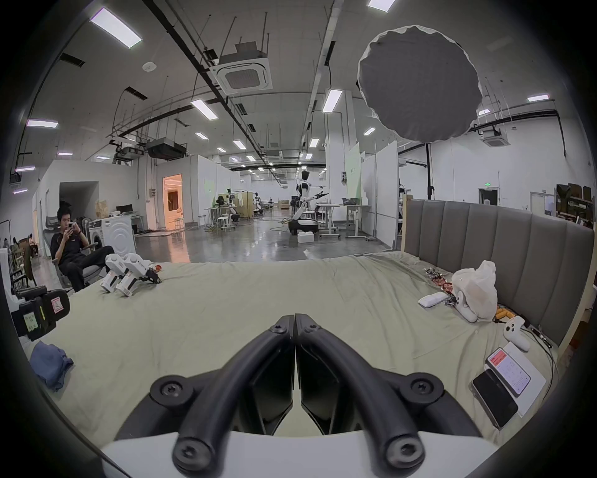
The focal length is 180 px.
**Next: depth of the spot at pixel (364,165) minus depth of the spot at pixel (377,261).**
2.82 meters

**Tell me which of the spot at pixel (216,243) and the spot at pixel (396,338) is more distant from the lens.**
the spot at pixel (216,243)

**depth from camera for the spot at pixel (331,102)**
3.52 meters

